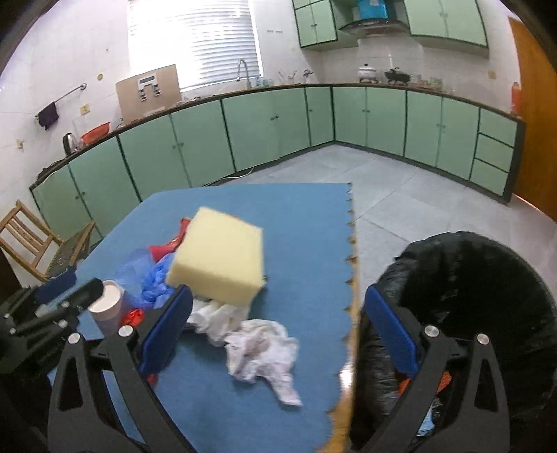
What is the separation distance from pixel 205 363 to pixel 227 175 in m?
1.77

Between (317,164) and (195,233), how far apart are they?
1.89 meters

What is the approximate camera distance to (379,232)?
1.05 meters

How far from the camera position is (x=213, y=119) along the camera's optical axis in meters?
1.49

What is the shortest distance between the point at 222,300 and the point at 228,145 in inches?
68.17

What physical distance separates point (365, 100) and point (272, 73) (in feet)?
3.64

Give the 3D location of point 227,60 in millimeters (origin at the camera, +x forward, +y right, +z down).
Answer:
(1696, -556, -1768)

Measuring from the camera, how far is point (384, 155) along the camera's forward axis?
1.95 meters

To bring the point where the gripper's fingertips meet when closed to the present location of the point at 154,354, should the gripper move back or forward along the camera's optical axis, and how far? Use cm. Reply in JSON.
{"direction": "back", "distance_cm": 6.7}

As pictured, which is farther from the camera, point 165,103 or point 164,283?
point 165,103

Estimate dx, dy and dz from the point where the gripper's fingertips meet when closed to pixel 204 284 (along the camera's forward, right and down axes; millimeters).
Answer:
(33, -63, 9)

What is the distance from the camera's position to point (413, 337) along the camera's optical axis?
2.42 inches

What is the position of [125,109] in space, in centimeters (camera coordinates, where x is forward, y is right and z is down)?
(117.3, -122.6, -94.3)

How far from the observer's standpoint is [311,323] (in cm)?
20.1

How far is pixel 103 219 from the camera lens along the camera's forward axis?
4.063 feet

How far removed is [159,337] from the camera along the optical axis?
0.225 ft

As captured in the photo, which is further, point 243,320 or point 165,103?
point 165,103

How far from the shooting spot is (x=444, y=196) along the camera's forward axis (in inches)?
48.80

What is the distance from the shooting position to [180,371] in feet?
0.55

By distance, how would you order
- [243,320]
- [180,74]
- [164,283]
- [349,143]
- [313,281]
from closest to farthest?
[243,320] → [164,283] → [313,281] → [180,74] → [349,143]

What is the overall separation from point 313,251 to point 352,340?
0.438 feet

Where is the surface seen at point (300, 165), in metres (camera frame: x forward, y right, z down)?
(1.943, 0.195, -0.591)

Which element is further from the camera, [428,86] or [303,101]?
[303,101]

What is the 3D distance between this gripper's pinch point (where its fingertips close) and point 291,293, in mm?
114

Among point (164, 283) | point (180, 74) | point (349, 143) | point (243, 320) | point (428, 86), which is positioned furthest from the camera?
point (349, 143)

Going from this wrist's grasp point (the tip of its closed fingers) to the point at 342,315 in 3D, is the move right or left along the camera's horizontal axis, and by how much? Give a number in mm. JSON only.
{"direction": "right", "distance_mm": 64}

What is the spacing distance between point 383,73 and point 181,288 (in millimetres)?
2805
